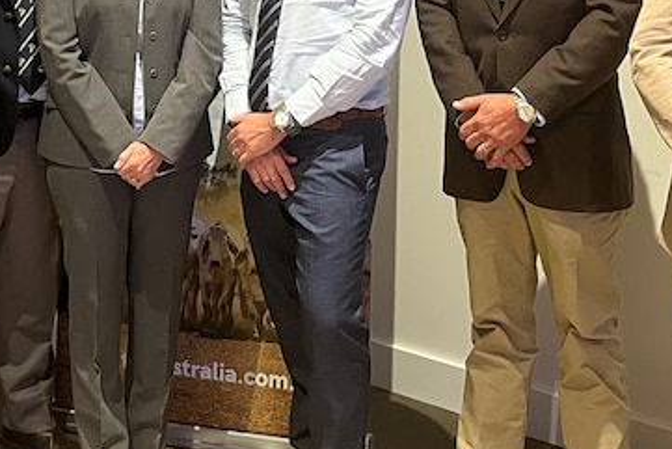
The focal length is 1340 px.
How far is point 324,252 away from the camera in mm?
3234

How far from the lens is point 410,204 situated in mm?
4468

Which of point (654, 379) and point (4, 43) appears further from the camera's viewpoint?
point (654, 379)

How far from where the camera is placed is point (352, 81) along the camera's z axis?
3.12m

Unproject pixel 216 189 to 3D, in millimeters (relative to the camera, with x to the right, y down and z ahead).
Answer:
(-350, -103, 3937)

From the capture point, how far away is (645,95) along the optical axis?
307cm

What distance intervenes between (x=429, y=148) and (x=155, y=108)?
51.1 inches

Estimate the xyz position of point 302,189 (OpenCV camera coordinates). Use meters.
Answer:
(-0.08, -0.09, 3.24)

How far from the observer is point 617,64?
3.17 metres

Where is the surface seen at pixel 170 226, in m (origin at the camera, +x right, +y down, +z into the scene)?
(-0.42, 0.01, 3.43)

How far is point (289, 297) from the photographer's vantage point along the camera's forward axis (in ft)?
11.2

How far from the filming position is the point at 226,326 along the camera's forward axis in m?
3.97

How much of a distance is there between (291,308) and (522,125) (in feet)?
2.47

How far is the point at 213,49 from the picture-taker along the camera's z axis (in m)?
3.35

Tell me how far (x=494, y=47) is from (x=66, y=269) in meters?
1.30

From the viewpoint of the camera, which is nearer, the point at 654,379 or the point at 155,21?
the point at 155,21

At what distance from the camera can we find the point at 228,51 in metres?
3.36

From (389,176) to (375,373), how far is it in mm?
679

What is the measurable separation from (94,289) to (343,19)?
941 millimetres

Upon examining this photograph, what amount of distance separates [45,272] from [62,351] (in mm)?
357
